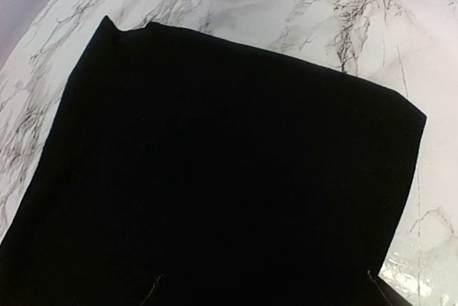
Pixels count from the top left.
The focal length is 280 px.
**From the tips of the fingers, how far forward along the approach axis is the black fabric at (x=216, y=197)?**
2.2 in

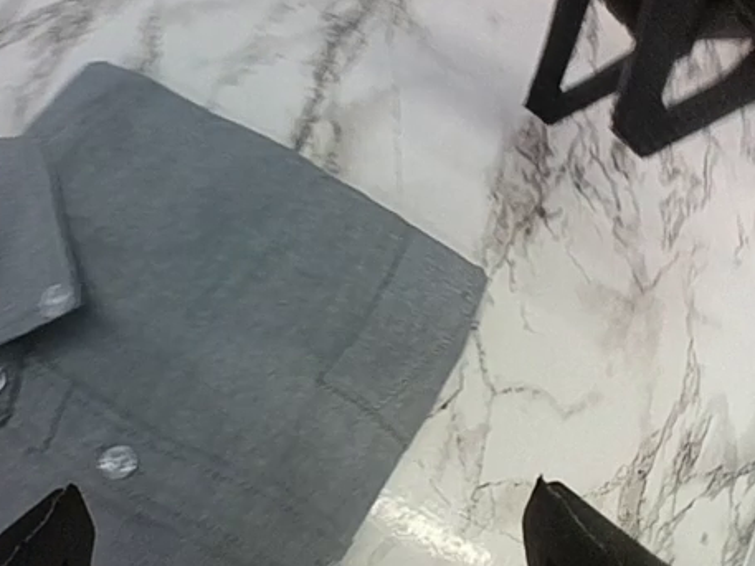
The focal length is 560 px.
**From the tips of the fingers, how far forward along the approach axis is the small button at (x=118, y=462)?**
2.5 in

